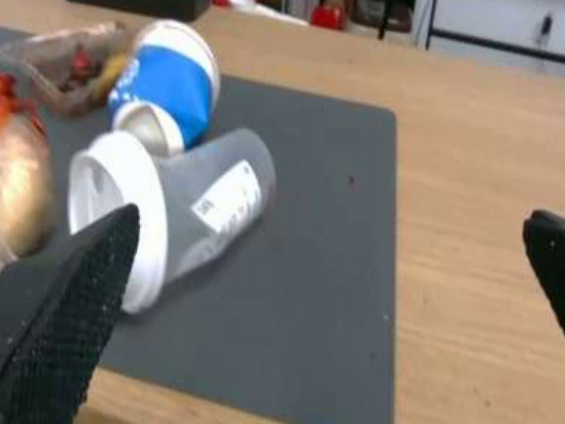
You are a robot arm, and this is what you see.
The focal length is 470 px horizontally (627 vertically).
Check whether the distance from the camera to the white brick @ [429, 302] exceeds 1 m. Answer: I can't spot any white brick.
